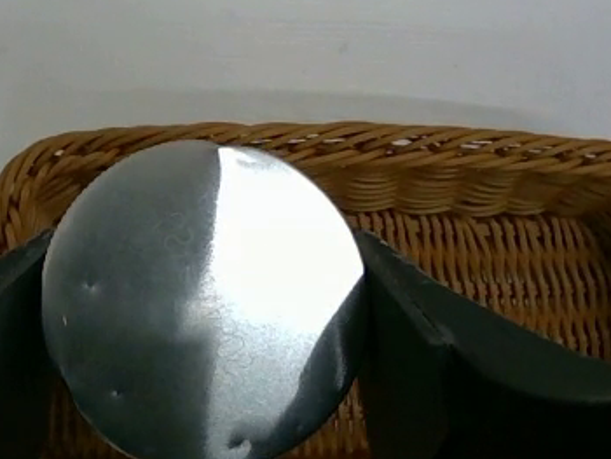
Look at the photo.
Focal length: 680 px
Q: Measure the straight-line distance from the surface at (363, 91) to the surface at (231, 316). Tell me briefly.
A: Approximately 0.251 m.
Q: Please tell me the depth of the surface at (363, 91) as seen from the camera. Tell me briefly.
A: About 0.346 m.
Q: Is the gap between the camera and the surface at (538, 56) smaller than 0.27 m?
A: No.
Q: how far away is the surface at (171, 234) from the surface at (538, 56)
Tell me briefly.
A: Roughly 0.312 m in a straight line.
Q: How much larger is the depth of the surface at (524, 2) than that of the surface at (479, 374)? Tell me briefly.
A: About 0.304 m further away.
